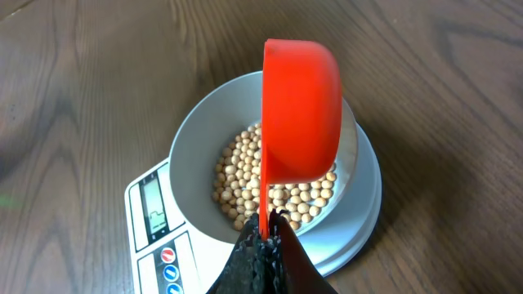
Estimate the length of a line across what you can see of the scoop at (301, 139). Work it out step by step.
Physical span ≈ 3.0 cm
Endpoints: (262, 139), (338, 140)
Span in the image = √((338 - 262)² + (140 - 139)²) = 76 px
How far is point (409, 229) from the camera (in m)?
0.19
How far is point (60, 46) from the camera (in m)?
0.51
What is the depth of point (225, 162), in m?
0.20
